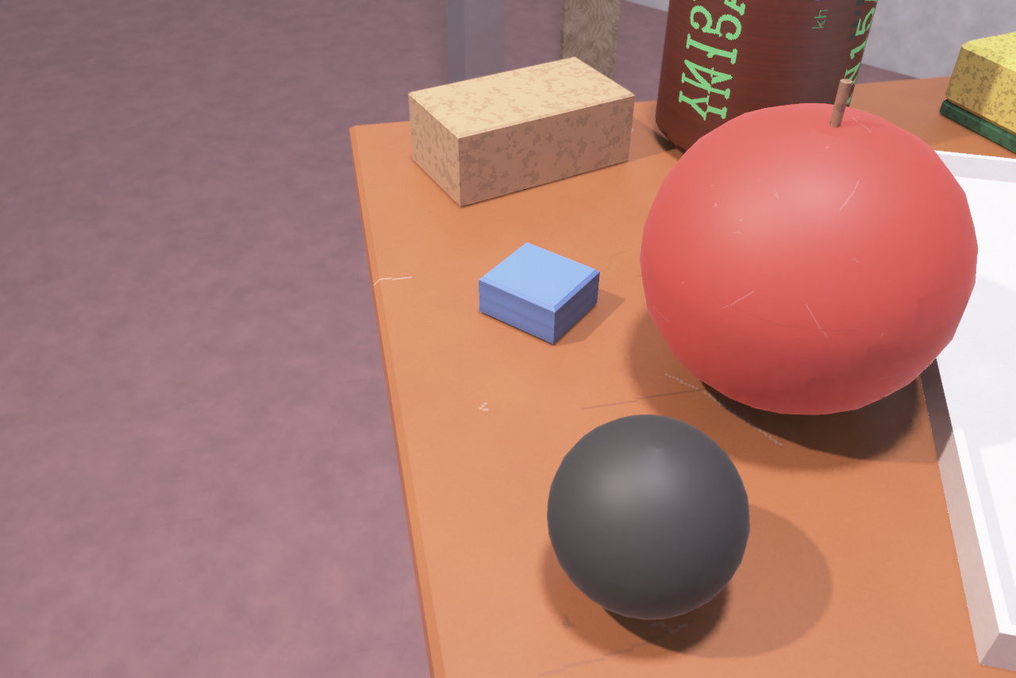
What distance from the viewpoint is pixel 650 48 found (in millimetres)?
2904

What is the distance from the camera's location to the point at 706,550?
0.158 m

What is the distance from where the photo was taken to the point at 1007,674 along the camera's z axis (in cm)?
17.1

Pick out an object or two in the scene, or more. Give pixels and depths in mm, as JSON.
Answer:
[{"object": "ball", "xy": [648, 517], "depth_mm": 156}, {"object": "block", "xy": [539, 291], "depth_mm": 245}]

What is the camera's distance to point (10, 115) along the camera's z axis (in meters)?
2.478

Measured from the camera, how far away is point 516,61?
281.1 centimetres

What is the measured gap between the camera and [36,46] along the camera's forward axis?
287.4 centimetres

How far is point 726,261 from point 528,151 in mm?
132

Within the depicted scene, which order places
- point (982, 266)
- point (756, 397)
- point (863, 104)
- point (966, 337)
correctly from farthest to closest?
point (863, 104) → point (982, 266) → point (966, 337) → point (756, 397)

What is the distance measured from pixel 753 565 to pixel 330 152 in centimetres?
226.5

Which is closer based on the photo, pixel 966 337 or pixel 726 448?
pixel 726 448

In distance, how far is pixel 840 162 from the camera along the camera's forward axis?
0.186 m

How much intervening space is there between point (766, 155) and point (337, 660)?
3.764ft

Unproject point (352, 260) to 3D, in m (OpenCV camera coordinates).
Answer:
(-0.341, -0.174, 1.938)

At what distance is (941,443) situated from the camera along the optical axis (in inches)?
8.42

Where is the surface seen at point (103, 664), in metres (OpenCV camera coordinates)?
(-0.545, 0.439, 1.187)

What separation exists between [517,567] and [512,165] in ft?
0.521

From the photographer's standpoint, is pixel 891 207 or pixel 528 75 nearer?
pixel 891 207
